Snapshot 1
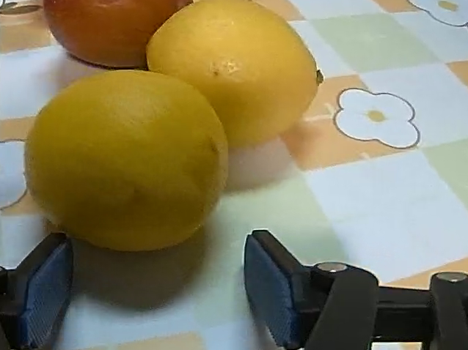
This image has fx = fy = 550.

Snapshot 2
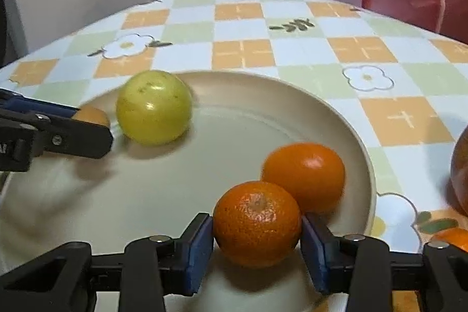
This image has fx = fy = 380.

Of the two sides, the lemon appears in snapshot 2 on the left.
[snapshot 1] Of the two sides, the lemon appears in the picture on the left.
